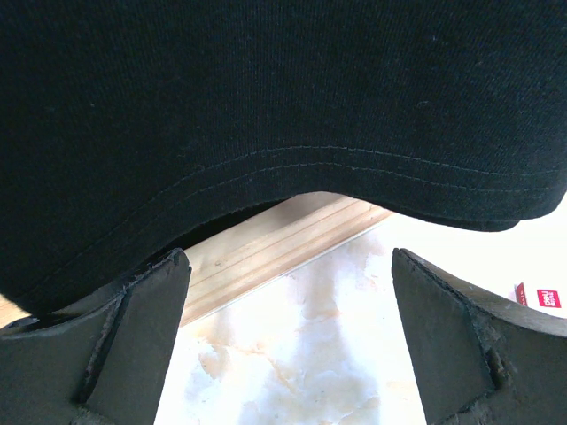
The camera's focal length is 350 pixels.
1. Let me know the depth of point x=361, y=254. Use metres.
0.233 m.
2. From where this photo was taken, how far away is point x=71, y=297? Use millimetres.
86 mm.
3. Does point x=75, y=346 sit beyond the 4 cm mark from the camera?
Yes.
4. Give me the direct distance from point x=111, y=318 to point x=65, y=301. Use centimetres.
1.2 cm.
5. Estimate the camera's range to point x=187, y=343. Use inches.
8.4 in.
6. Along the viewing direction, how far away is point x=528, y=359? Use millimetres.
62 mm.
